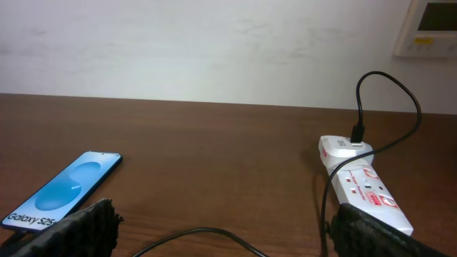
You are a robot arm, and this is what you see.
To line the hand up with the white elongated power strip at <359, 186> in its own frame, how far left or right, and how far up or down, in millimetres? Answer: It's 180 millimetres right and 132 millimetres down.
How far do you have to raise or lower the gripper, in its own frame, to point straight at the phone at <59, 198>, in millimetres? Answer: It's 148 millimetres down.
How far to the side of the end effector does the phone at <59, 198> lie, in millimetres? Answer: Approximately 230 millimetres left.
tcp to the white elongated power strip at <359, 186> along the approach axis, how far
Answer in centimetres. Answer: That'd be 18.2 centimetres.
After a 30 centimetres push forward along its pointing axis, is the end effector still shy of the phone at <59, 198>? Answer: no
